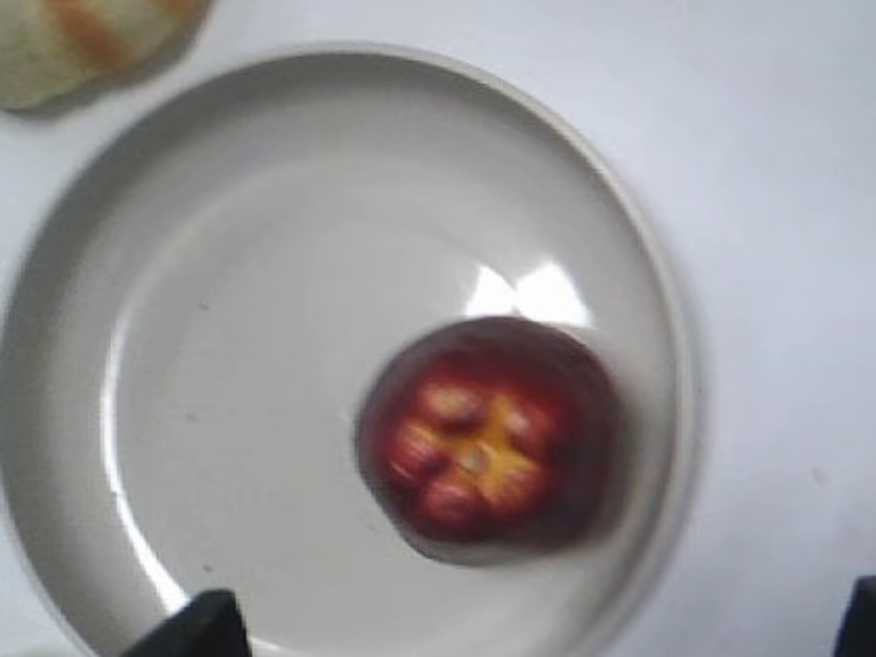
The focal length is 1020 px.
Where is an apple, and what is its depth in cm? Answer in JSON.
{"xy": [484, 436], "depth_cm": 25.8}
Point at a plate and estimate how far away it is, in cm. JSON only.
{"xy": [157, 411], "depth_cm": 31.8}
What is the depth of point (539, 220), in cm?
28.7
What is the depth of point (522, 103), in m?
0.275
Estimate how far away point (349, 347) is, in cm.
30.5
